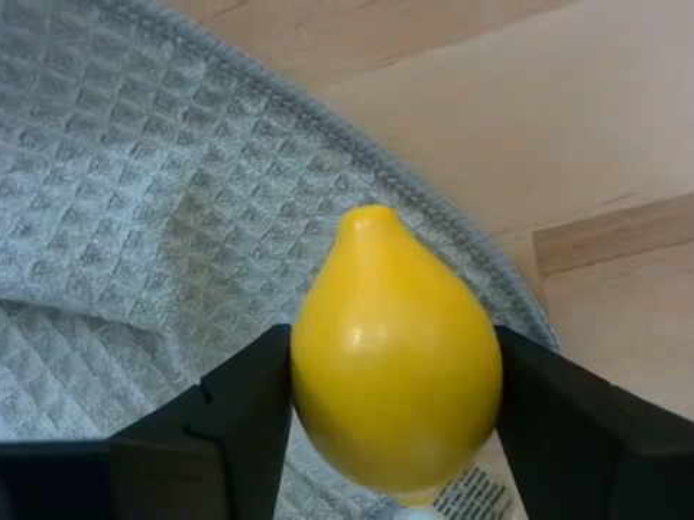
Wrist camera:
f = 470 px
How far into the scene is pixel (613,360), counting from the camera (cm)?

Estimated at 14.4 cm.

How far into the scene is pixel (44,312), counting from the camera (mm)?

Pixel (44,312) sits about 135 mm away.

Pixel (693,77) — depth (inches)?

Roughly 4.6 in from the viewpoint.

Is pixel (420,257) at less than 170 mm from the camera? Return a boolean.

true

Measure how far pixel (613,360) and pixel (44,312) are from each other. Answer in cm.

Close to 17.2 cm.

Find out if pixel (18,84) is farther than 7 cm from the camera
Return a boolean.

true

